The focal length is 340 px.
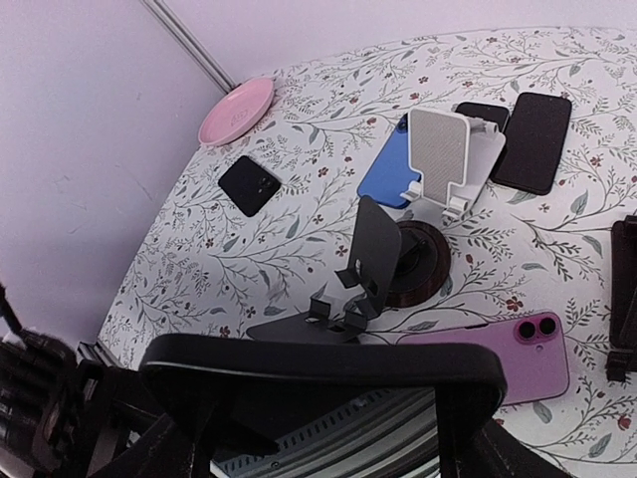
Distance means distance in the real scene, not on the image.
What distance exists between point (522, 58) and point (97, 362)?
0.578 m

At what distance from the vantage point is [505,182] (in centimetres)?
31.0

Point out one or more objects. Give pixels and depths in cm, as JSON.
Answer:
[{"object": "purple phone", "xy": [535, 366], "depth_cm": 21.4}, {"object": "dark folding phone stand", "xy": [373, 254], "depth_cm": 29.5}, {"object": "blue phone", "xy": [383, 164], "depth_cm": 40.4}, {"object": "black phone", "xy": [247, 186], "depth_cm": 52.4}, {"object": "white stand", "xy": [443, 159], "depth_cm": 29.0}]

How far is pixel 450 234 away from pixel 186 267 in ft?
1.295

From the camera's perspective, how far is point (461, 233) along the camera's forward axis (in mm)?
315

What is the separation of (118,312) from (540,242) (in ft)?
2.202

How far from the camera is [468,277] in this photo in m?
0.290

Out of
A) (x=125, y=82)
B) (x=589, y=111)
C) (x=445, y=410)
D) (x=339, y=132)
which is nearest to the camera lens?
(x=445, y=410)

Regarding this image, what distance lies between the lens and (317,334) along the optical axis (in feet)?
0.943

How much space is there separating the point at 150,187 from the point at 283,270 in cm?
49.2

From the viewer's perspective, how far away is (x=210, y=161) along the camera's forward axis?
652 millimetres

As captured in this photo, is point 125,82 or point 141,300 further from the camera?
point 125,82

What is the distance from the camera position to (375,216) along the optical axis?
0.920ft

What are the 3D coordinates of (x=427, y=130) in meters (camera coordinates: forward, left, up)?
(0.288, -0.098, 0.096)

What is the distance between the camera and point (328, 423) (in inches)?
2.57

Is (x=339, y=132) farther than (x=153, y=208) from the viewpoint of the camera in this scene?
No

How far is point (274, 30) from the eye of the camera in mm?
635

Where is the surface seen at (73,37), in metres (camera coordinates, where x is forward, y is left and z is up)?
(0.494, 0.518, 0.419)
